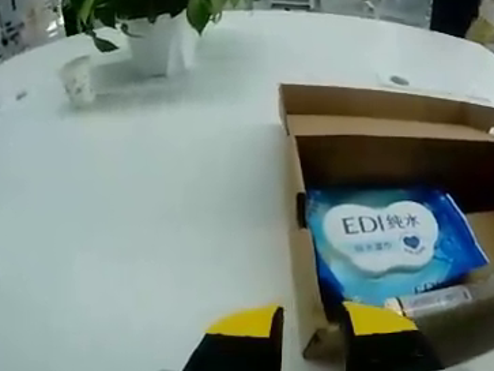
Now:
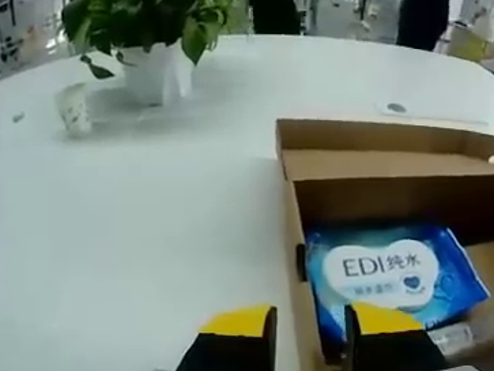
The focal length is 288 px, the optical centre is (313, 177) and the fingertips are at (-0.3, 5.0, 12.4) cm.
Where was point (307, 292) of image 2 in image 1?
[307, 240]
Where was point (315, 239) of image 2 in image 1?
[315, 197]
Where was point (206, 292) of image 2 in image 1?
[209, 258]
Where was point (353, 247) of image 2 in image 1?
[353, 206]
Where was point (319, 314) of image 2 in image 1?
[318, 267]
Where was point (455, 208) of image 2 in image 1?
[455, 174]
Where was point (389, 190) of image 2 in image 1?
[391, 154]
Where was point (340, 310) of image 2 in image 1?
[339, 267]
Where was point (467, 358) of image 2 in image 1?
[466, 323]
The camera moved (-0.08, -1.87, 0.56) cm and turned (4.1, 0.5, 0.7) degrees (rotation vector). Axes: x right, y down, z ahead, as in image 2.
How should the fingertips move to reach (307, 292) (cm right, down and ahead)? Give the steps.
Match in image 1: (307, 240)
Lens distortion: too large to triangulate
Depth by eye ≈ 15.8 cm
Right of the camera ≈ -0.3 cm
Down from the camera ≈ 6.7 cm
From the fingertips = (right, down, depth) − fingertips = (-0.3, 6.7, 15.8) − (-0.3, 5.0, 12.4) = (0.0, 1.7, 3.4) cm
Would the fingertips close on that exact spot? no
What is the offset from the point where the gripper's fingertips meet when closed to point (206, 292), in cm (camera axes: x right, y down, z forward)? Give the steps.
Match in image 1: (209, 258)
Lens distortion: too large to triangulate
Depth by eye ≈ 23.3 cm
Right of the camera ≈ -9.7 cm
Down from the camera ≈ 10.4 cm
From the fingertips = (right, down, depth) − fingertips = (-9.7, 10.4, 23.3) − (-0.3, 5.0, 12.4) = (-9.4, 5.4, 10.9) cm
Would the fingertips close on that exact spot? no
